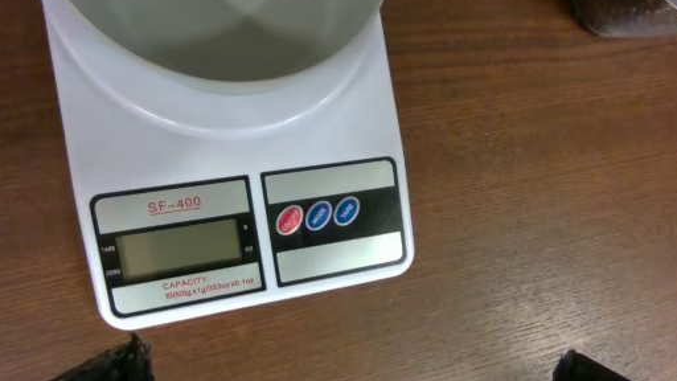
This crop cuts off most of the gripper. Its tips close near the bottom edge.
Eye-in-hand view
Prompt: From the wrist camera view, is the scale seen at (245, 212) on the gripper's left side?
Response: Yes

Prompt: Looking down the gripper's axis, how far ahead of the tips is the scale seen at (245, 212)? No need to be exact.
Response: Approximately 11 cm

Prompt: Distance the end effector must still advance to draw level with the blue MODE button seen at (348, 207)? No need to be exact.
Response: Approximately 13 cm

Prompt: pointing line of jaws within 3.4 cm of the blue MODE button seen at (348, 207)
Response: Yes

